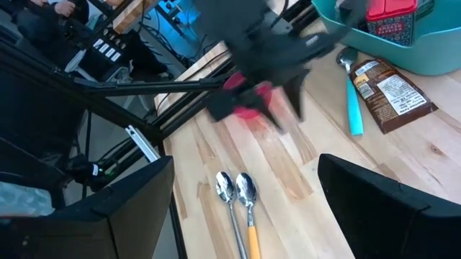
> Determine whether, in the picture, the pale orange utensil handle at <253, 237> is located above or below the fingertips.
Below.
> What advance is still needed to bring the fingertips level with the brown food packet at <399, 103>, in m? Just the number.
0.262
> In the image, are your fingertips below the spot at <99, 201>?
Nope.
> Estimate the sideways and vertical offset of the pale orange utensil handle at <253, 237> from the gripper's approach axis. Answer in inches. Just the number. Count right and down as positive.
[+1.2, +10.2]
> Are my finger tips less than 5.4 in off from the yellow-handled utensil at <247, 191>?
Nope.
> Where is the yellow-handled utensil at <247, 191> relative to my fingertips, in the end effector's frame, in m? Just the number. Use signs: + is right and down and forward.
[+0.021, +0.202, +0.262]
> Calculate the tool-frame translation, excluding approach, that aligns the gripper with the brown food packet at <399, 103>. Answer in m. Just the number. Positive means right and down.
[+0.257, +0.038]
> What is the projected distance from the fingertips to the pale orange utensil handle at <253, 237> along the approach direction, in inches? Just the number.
8.3
